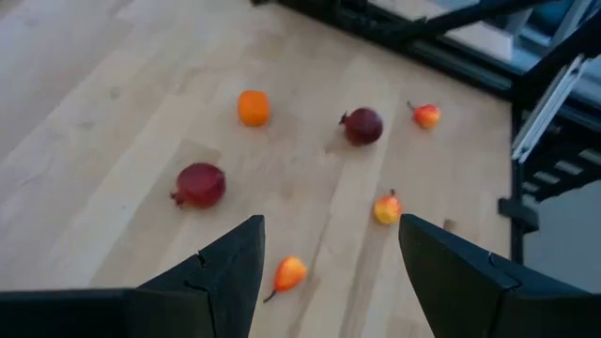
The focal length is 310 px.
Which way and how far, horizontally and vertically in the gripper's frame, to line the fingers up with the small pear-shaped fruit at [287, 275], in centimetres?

Move 2.5 centimetres left and 13.5 centimetres down.

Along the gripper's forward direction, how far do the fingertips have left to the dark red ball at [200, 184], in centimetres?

Roughly 17.5 centimetres.

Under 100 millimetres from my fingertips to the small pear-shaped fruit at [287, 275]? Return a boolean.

False

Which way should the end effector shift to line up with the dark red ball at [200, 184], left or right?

Left, as far as I can tell.

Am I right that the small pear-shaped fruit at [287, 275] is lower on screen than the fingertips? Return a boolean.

True.

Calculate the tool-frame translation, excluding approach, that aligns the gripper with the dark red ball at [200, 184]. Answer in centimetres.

Move the gripper 11.0 centimetres left and 5.6 centimetres down.

